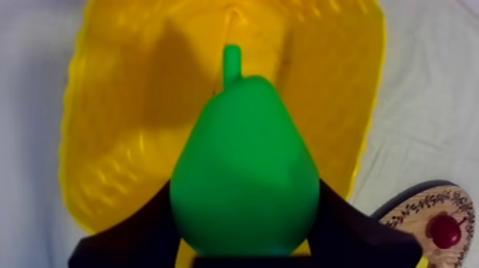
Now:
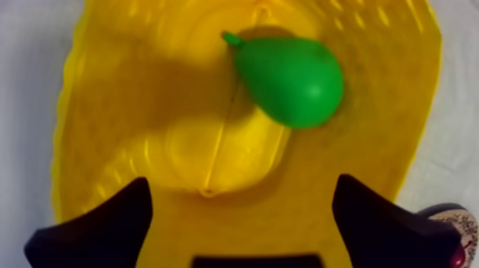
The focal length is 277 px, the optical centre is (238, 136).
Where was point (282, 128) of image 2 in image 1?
hidden
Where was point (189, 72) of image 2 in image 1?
[174, 71]
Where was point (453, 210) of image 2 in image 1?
[443, 186]
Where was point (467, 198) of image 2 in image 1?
[458, 174]
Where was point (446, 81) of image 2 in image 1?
[419, 61]
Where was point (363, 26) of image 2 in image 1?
[320, 16]
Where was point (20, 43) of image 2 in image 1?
[26, 58]
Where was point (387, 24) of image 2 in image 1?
[339, 11]
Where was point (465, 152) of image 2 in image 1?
[448, 128]
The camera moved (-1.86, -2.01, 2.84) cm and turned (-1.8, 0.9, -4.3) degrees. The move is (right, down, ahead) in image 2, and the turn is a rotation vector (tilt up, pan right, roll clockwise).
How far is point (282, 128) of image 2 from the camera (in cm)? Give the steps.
Match in image 1: hidden, so can't triangulate
Depth by eye ≈ 23.8 cm
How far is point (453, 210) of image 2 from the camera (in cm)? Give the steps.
Match in image 1: (443, 186)
Lens distortion: too large to triangulate
Depth by eye ≈ 28.2 cm
